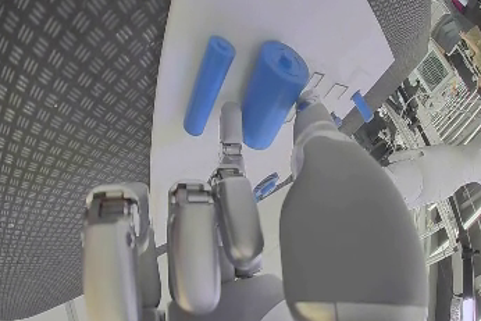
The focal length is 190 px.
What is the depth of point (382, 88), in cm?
40.0
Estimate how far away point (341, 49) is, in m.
0.16
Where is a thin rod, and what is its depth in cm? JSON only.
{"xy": [207, 84], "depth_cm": 8.9}
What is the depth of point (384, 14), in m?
0.16
